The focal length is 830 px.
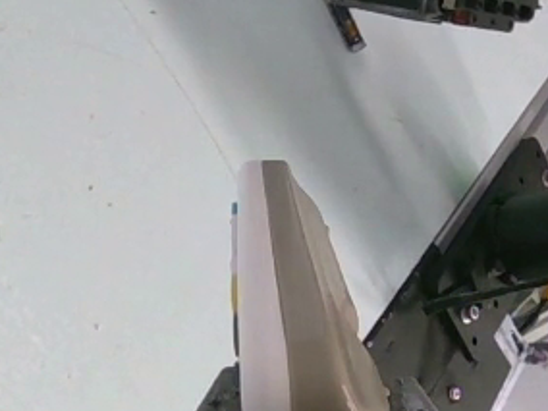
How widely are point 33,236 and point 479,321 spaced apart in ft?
1.06

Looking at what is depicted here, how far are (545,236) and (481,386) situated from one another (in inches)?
4.39

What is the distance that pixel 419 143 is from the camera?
0.56m

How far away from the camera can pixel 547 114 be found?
0.69 metres

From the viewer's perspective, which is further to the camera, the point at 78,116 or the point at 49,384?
the point at 78,116

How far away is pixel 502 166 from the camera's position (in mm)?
620

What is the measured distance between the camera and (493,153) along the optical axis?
0.62 meters

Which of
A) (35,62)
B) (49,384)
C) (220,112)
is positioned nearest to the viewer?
(49,384)

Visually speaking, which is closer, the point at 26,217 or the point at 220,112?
the point at 26,217

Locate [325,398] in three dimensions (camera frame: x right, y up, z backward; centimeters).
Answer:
(0.7, -2.5, -10.6)

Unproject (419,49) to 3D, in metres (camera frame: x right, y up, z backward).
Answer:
(0.101, 0.106, -0.578)

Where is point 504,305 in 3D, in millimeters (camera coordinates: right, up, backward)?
(167, -73, -586)

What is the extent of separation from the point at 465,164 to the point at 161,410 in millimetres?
314

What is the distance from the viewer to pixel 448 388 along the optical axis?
1.723ft

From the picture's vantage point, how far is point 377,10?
1.536 ft

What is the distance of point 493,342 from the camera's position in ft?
1.87

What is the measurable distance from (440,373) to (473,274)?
0.07m

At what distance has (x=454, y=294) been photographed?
21.08 inches

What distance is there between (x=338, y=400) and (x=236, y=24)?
1.221 feet

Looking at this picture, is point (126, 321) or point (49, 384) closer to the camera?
point (49, 384)

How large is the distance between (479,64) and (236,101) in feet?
0.85

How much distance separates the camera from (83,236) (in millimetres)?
369

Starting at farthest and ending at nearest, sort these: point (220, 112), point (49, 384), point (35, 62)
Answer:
point (220, 112)
point (35, 62)
point (49, 384)
